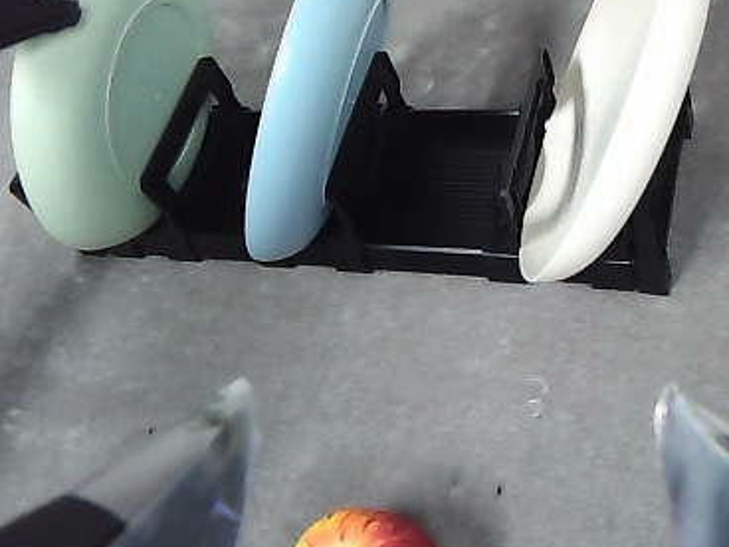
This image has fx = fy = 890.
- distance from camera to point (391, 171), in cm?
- It's about 56.0 centimeters away.
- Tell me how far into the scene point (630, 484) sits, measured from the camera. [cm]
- Approximately 41.8 centimeters.
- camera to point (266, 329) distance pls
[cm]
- It's about 54.7 centimeters away.
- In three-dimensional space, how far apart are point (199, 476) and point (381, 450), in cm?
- Estimated: 37.6 centimeters.
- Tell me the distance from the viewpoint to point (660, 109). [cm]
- That's 33.4 centimeters.
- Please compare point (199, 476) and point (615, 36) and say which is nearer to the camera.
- Looks like point (199, 476).
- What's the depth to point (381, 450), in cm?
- Roughly 47.8 centimeters.
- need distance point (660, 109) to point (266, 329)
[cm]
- I get 29.1 centimeters.
